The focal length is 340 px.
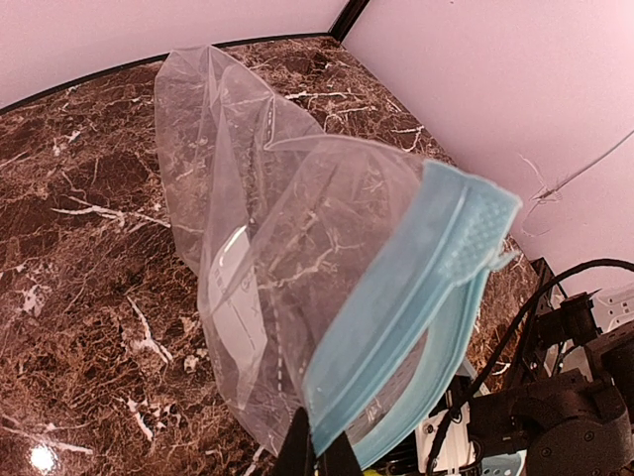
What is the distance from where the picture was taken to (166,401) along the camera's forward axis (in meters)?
0.252

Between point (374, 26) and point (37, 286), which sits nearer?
point (37, 286)

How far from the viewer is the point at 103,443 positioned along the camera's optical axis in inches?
8.28

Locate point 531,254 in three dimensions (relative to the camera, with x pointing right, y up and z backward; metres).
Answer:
(0.519, -0.035, -0.675)

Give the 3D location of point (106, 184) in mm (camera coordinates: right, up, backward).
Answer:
(-212, 57, -312)

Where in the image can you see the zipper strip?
(416, 298)

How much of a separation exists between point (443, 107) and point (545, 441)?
0.687 metres

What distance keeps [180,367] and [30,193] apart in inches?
9.29

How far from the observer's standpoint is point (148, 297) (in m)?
0.286

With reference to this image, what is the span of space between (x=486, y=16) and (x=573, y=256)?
1.777ft

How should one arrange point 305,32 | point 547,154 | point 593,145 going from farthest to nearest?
point 305,32
point 547,154
point 593,145

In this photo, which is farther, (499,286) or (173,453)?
(499,286)

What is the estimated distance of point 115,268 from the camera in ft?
0.927

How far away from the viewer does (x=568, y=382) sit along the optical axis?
19.3cm

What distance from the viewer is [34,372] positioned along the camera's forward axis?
0.681 feet

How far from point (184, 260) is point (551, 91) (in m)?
0.683

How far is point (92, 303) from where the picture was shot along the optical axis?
0.849 feet

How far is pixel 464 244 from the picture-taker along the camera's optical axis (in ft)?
0.231

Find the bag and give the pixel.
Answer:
(249, 198)
